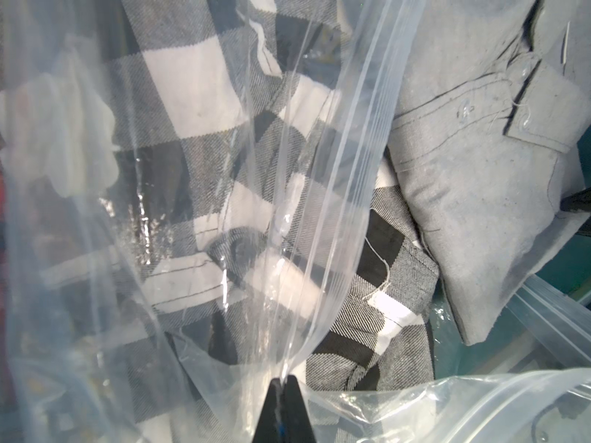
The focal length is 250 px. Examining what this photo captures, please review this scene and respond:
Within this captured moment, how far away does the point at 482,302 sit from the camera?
0.193m

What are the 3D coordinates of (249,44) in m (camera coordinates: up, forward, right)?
(0.078, 0.117, -0.022)

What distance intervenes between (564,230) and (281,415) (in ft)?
0.938

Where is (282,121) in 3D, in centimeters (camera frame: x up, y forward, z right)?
(4.7, 12.7, -0.7)

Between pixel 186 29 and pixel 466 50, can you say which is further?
pixel 466 50

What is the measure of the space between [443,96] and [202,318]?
180mm

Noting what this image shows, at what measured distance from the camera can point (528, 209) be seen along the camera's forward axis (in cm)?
20.1

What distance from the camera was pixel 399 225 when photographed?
0.165 meters

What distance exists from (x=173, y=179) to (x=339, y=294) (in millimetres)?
106

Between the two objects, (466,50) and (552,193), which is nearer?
(466,50)

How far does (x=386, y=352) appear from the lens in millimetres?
168

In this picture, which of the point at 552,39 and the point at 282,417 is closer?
the point at 282,417

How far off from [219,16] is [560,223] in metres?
0.302

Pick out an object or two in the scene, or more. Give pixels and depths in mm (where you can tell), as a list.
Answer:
- creased vacuum bag (335,160)
- white blob (56,130)
- checked shirt (386,246): 160 mm

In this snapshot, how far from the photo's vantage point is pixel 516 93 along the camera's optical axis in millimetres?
171

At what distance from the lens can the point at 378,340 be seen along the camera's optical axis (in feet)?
0.521

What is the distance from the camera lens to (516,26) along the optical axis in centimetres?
15.6

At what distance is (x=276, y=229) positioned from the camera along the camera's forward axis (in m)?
0.134
